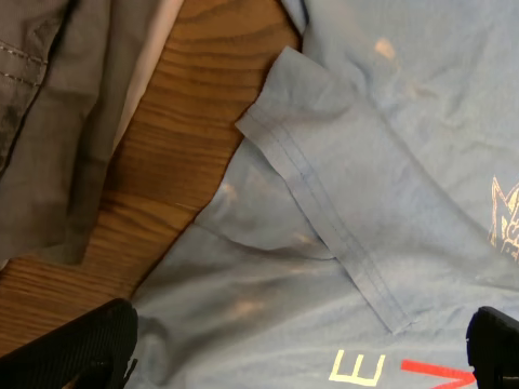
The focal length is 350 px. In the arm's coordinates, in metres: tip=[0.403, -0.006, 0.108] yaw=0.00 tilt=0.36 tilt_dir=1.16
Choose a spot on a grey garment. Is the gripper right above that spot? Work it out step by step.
Grey garment: pixel (40, 212)
Spot straight below the gripper: (274, 227)
Gap right in the image ≈ -0.092 m
Gap up in the image ≈ 0.021 m
Image right, in the arm's axes = (cos(yaw), sin(yaw)) = (cos(0.00), sin(0.00)) = (1.000, 0.000)
Image up, in the arm's axes = (-sin(yaw), cos(yaw)) = (0.000, 1.000)
Move = gap right * image right + gap up * image up = -0.092 * (1.000, 0.000) + 0.021 * (0.000, 1.000) = (-0.092, 0.021) m
Target = tip + move = (0.403, -0.006) + (-0.092, 0.021) = (0.311, 0.015) m
Distance to move = sqrt((-0.092)^2 + 0.021^2) = 0.094 m
Lined up (within 0.02 m)? 0.094 >= 0.02, so no
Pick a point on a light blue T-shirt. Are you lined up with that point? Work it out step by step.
Light blue T-shirt: pixel (435, 185)
Spot straight below the gripper: (274, 227)
Gap right in the image ≈ 0.099 m
Gap up in the image ≈ 0.025 m
Image right, in the arm's axes = (cos(yaw), sin(yaw)) = (cos(0.00), sin(0.00)) = (1.000, 0.000)
Image up, in the arm's axes = (-sin(yaw), cos(yaw)) = (0.000, 1.000)
Move = gap right * image right + gap up * image up = 0.099 * (1.000, 0.000) + 0.025 * (0.000, 1.000) = (0.099, 0.025) m
Target = tip + move = (0.403, -0.006) + (0.099, 0.025) = (0.502, 0.019) m
Distance to move = sqrt(0.099^2 + 0.025^2) = 0.102 m
Lined up (within 0.02 m)? 0.102 >= 0.02, so no
